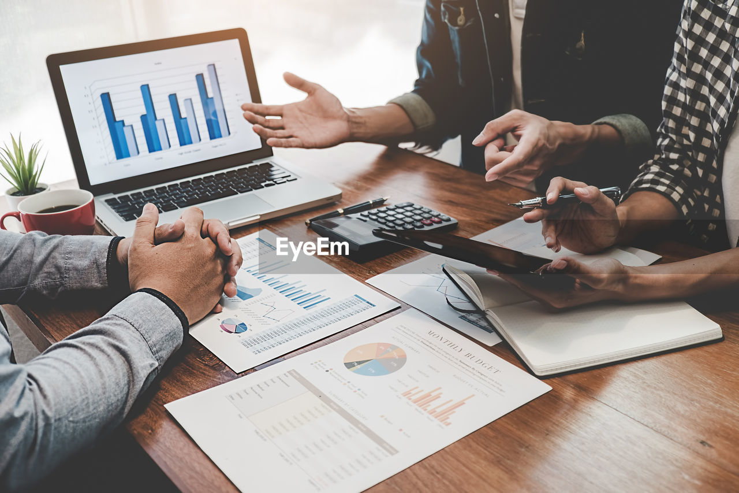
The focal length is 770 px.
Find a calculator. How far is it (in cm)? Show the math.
Position in the image: (381, 220)
Endpoints: (313, 230), (454, 218)
Apparent size = √((454 − 313)² + (230 − 218)²) = 142 px
Physical size ≈ 17.4 cm
Depth = focal length × physical size / apparent size = 770 × 17.4 / 142 = 94.4 cm
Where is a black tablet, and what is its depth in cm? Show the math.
Position in the image: (466, 249)
Endpoints: (372, 230), (547, 263)
Apparent size = √((547 − 372)² + (263 − 230)²) = 178 px
Physical size ≈ 17.7 cm
Depth = focal length × physical size / apparent size = 770 × 17.7 / 178 = 76.6 cm
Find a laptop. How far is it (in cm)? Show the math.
Position in the image: (175, 133)
Endpoints: (49, 71), (337, 200)
Apparent size = √((337 − 49)² + (200 − 71)²) = 316 px
Physical size ≈ 43.7 cm
Depth = focal length × physical size / apparent size = 770 × 43.7 / 316 = 106.5 cm
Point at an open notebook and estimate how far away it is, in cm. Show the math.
Position in the image: (582, 326)
Endpoints: (448, 274), (719, 337)
Apparent size = √((719 − 448)² + (337 − 274)²) = 278 px
Physical size ≈ 27.5 cm
Depth = focal length × physical size / apparent size = 770 × 27.5 / 278 = 76.2 cm
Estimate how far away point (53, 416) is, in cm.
63.0
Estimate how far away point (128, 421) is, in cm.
67.5
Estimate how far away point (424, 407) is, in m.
0.680
